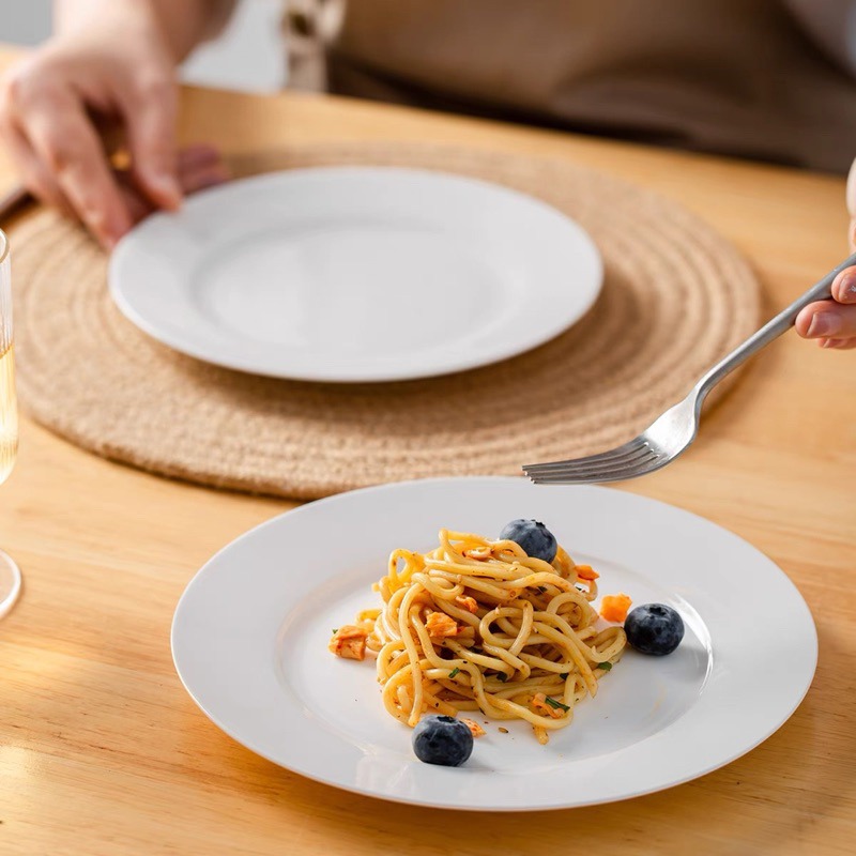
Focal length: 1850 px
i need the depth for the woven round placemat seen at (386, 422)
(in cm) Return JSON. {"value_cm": 80.1}
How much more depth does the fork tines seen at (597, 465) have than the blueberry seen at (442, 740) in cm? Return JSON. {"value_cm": 11.8}
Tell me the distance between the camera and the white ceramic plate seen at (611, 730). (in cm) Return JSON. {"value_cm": 61.0}
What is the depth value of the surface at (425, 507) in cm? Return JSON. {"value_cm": 70.4}
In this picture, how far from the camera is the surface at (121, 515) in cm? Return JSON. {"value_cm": 73.6}
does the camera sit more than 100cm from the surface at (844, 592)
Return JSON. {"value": false}
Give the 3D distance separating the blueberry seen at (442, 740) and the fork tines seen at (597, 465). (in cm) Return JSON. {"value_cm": 15.7}
